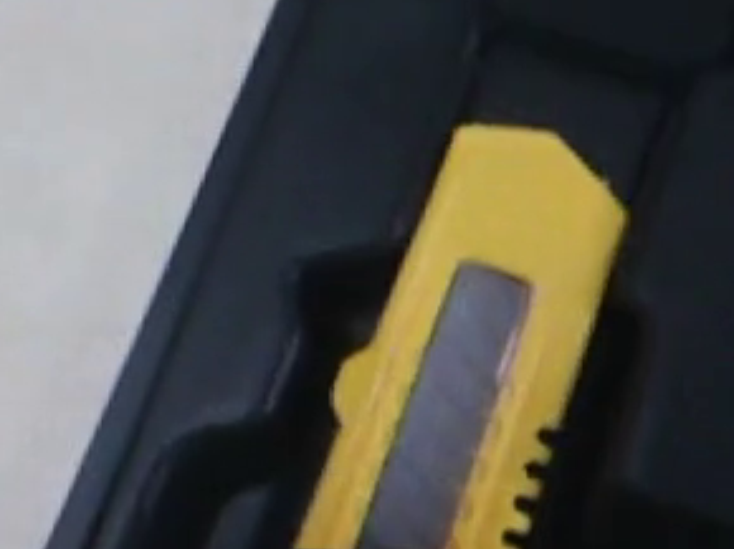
From this vantage point, how far off is the yellow-black utility knife seen at 469,413 in centimeters? Reply in plain English. Answer: In this image, the depth of the yellow-black utility knife seen at 469,413 is roughly 12.9 centimeters.
Any idea how far the surface at 317,393 is from the surface at 39,211 in centimeters? Reply in plain English. Answer: The distance separating the surface at 317,393 and the surface at 39,211 is roughly 5.3 centimeters.
Between the surface at 722,107 and the surface at 403,517, which is nearer the lens? Reply in plain English. Answer: Between the surface at 403,517 and the surface at 722,107, the lens is nearest to the surface at 403,517.
Estimate depth: the surface at 39,211. Measure in centimeters. Reply in plain English. Answer: Measured from the camera, the surface at 39,211 is 16.8 centimeters away.
How far does the camera sit from the surface at 36,519 in centimeters? Reply in plain English. Answer: The camera sees the surface at 36,519 at a depth of 15.5 centimeters.
Is the surface at 378,282 in excess of 20 centimeters from the lens? Answer: No.
For this image, determine the depth of the surface at 317,393. Measure in centimeters. Reply in plain English. Answer: From the viewpoint of this photo, the surface at 317,393 is 13.9 centimeters away.
